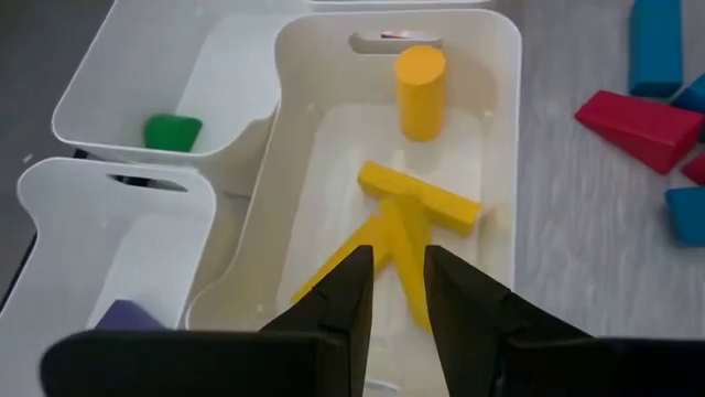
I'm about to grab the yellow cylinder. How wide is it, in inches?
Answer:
approx. 1.1 inches
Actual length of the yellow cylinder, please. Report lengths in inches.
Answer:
approx. 2.5 inches
